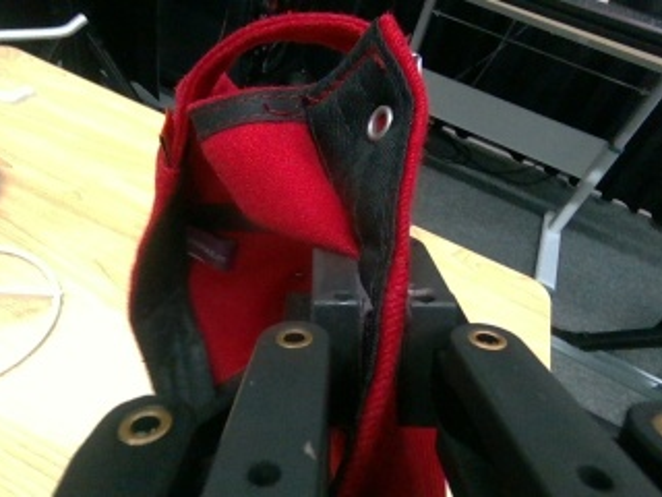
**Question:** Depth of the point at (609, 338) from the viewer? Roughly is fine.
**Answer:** approx. 1.3 meters

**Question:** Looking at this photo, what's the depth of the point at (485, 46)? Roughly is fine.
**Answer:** approx. 1.8 meters

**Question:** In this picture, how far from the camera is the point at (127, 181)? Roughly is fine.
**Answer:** approx. 0.5 meters

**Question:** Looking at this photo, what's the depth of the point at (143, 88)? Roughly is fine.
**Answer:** approx. 1.6 meters

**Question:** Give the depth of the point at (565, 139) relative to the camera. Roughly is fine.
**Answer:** approx. 1.6 meters

